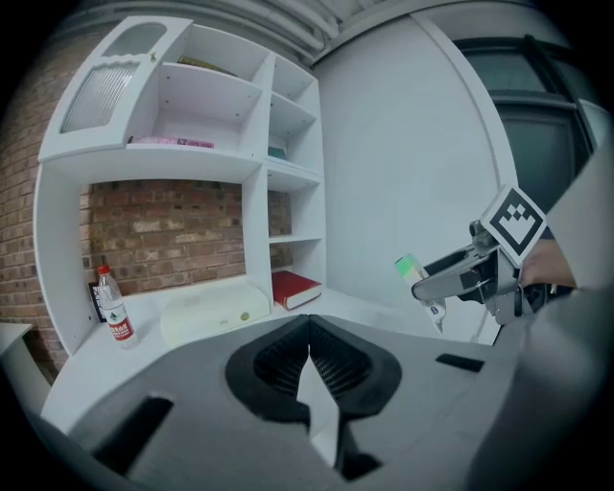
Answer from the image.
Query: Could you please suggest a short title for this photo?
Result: Gripper facing a desk with shelves
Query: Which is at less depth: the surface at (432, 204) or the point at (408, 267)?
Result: point at (408, 267)
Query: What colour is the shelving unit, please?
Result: The shelving unit is white.
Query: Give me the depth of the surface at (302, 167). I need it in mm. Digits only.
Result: 535
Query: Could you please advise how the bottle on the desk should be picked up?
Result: Grip it gently around the middle and keep it upright, so the soft plastic isn't crushed.
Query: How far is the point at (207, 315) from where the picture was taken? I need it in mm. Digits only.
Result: 330
